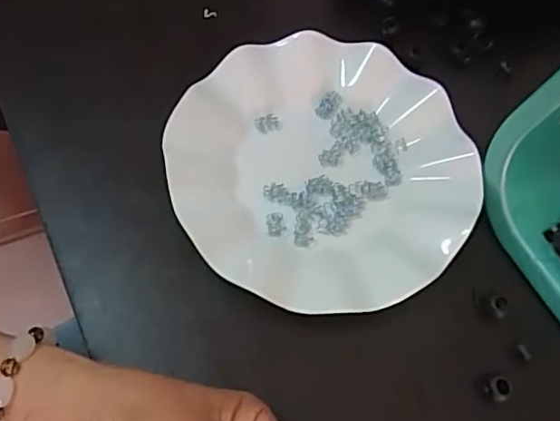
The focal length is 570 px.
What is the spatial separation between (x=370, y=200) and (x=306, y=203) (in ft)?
0.135

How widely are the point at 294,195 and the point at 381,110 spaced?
3.35 inches

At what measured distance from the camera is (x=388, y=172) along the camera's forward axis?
37.2 centimetres

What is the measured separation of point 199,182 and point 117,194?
0.058 meters

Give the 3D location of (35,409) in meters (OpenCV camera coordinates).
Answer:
(-0.112, 0.091, 0.256)

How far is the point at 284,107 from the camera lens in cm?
38.2

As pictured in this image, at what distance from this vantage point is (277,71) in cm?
38.5

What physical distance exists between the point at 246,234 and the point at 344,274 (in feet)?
0.206

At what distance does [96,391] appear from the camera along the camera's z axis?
25.0 centimetres

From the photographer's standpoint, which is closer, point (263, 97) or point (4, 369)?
point (4, 369)

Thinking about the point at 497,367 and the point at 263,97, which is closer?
the point at 497,367

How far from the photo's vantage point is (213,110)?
0.366 metres

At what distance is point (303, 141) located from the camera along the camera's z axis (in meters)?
0.376

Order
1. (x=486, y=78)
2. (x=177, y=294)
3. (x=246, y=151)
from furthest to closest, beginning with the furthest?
(x=486, y=78)
(x=246, y=151)
(x=177, y=294)

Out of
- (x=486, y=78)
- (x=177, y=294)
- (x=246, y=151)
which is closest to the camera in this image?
(x=177, y=294)

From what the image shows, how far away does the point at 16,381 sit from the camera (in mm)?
258

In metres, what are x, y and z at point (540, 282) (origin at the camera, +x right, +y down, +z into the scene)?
(0.153, 0.042, 0.352)

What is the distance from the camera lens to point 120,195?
1.187 feet

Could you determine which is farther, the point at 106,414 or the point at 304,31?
the point at 304,31

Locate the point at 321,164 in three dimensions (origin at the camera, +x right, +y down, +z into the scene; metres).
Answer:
(0.026, -0.030, 0.371)

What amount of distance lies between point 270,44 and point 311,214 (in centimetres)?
12.1

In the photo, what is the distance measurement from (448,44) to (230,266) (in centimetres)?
23.0

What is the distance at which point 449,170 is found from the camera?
367 mm
